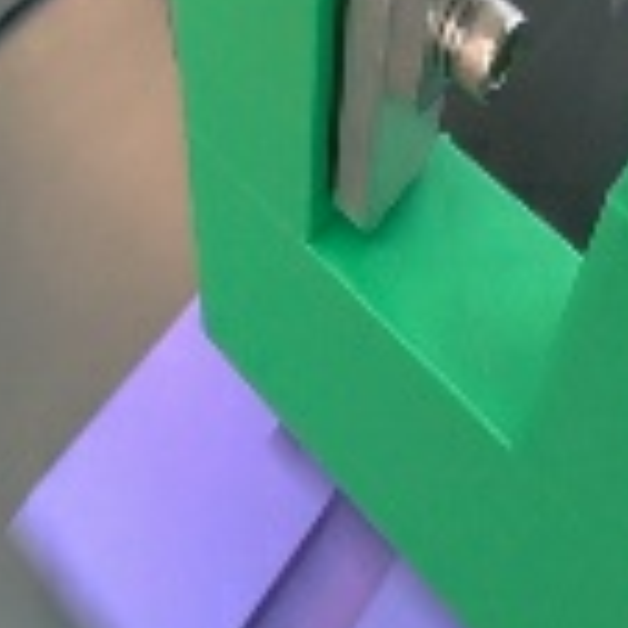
**How far away from the viewer does the board at 197,519 sit, in m? A rough figure will do.**
0.37 metres

**distance from camera to the spot at pixel 69,591, in m? A rough figure will do.**
0.41 metres

**What's the depth of the spot at pixel 386,25 in this frame, in m? A rough figure will do.**
0.11 metres

